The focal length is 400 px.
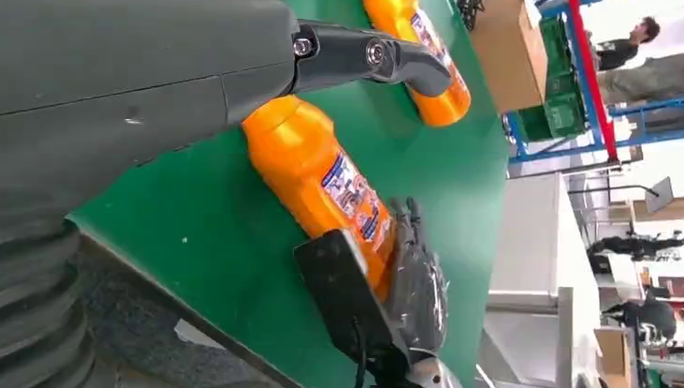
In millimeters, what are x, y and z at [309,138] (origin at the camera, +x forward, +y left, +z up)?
(339, 27, 47)

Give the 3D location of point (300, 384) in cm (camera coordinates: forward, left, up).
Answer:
(38.4, 3.9, -18.1)

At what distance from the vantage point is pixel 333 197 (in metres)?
0.359

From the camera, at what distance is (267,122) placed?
0.332m

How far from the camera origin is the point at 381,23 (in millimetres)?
527

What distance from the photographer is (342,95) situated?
0.488 m

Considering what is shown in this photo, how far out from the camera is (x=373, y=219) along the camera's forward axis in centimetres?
39.7

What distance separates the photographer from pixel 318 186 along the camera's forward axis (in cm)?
34.9

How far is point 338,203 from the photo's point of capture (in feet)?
1.189

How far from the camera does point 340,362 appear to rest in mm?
433

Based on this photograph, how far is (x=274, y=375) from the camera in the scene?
36.9 cm
